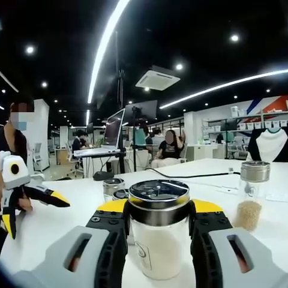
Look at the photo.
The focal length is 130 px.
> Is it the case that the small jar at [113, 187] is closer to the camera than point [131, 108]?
Yes.
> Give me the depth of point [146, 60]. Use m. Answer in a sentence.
Point [146, 60] lies at roughly 2.55 m from the camera.
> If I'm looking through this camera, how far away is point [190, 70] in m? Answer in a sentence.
From the viewpoint of this photo, point [190, 70] is 2.86 m away.
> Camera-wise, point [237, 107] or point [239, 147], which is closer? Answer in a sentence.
Of point [237, 107] and point [239, 147], the camera is closer to point [239, 147].
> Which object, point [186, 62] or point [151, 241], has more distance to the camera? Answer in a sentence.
From the camera's viewpoint, the farther of point [186, 62] and point [151, 241] is point [186, 62].
